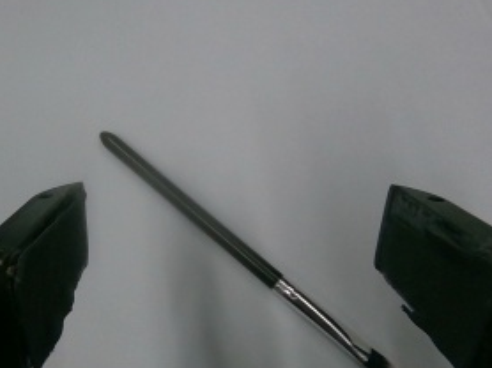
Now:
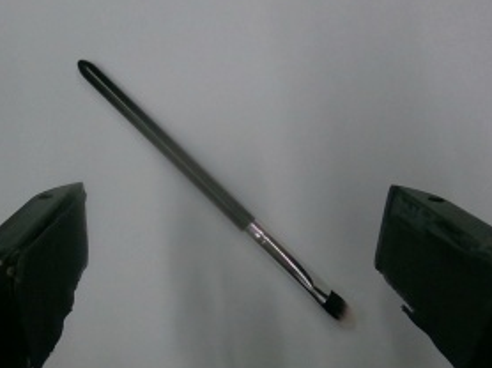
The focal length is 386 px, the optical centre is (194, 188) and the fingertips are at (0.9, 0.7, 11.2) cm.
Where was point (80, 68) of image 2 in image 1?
[102, 138]
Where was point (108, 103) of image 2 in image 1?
[127, 167]
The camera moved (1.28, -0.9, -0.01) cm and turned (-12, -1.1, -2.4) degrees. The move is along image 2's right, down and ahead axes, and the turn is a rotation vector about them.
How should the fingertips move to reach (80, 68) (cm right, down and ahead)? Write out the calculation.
Same point in image 1: (102, 138)
Lens distortion: small
Corrected for the turn = (102, 138) rotated by (12, 1.1, 2.4) degrees = (109, 49)
Shift in x = 109 - 80 = 29 px
Pixels from centre = 109 - 194 = -85 px
Depth = (focal length * move right - pixels from centre * move ahead) / shift = (386 * 1.28 - (-85) * (-0.01)) / 29 = (494.08 - 0.85) / 29 = 493.23 / 29 = 17.0 cm
Right of the camera = (x - centre x) * depth / focal length = (80 - 194) * 17.0 / 386 = -5.0 cm
Down from the camera = (y - centre y) * depth / focal length = (68 - 188) * 17.0 / 386 = -5.3 cm
From the fingertips = (right, down, depth) - fingertips = (-5.0, -5.3, 17.0) - (0.9, 0.7, 11.2) = (-5.9, -6.0, 5.8) cm
Would closing now pinch that exact spot? no
